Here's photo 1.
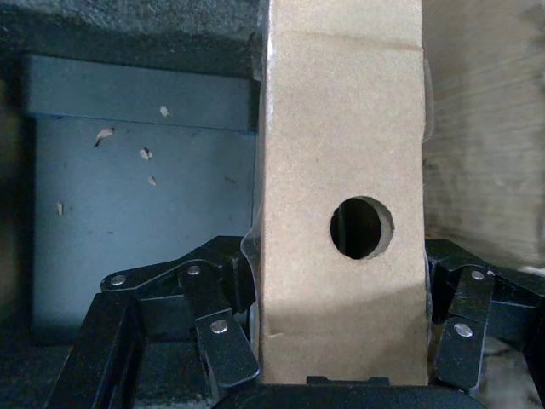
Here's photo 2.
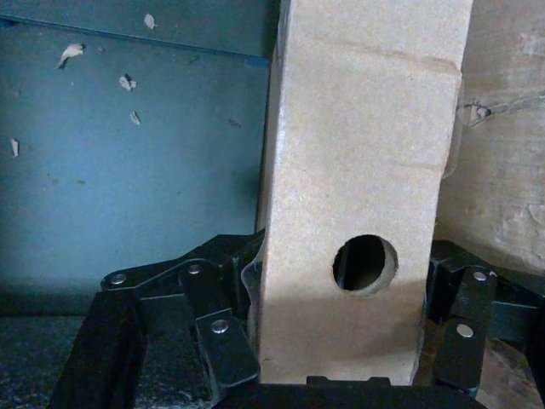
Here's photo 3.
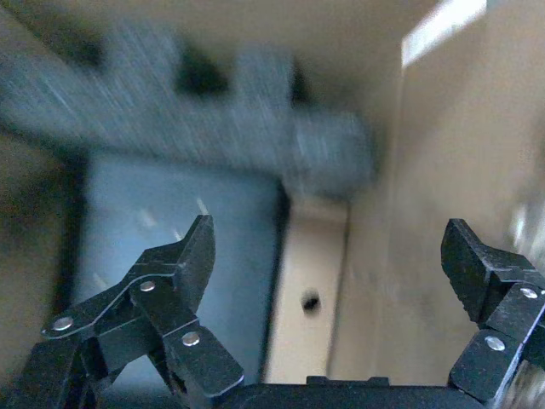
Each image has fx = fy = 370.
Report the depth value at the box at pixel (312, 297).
As far as I can tell, the box at pixel (312, 297) is 33.4 cm from the camera.
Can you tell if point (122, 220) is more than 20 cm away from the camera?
yes
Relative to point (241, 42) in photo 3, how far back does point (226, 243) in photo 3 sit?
From the viewpoint, point (226, 243) in photo 3 is farther than point (241, 42) in photo 3 by approximately 7.7 cm.
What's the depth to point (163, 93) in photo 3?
The camera's distance to point (163, 93) in photo 3 comes out to 24.6 cm.
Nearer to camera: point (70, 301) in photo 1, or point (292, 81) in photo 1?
Of point (70, 301) in photo 1 and point (292, 81) in photo 1, the one in front from the camera's view is point (292, 81) in photo 1.
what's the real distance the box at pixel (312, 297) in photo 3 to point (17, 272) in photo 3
The vector from the box at pixel (312, 297) in photo 3 to point (17, 272) in photo 3 has a length of 22.8 cm.
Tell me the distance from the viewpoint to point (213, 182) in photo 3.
The camera sees point (213, 182) in photo 3 at a depth of 32.0 cm.
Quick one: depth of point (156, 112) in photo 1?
Point (156, 112) in photo 1 sits 27.9 cm from the camera.
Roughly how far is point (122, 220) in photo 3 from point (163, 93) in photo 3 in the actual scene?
distance from point (122, 220) in photo 3 to point (163, 93) in photo 3 is roughly 13.0 cm
